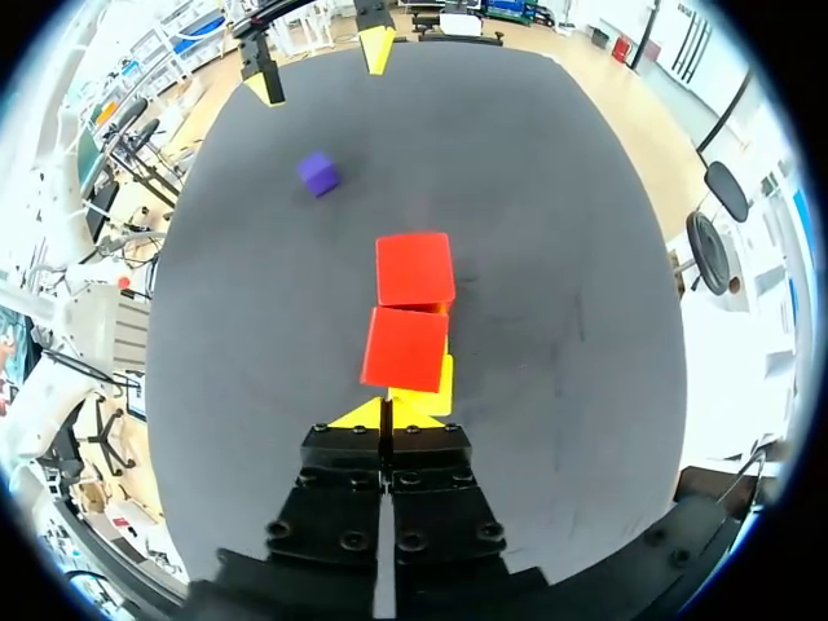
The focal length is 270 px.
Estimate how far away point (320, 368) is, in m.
0.220
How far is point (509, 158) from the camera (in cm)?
25.8
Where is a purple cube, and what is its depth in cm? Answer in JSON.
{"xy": [317, 171], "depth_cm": 23.6}
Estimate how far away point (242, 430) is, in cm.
21.0
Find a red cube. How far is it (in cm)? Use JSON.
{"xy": [406, 339], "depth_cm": 10.3}
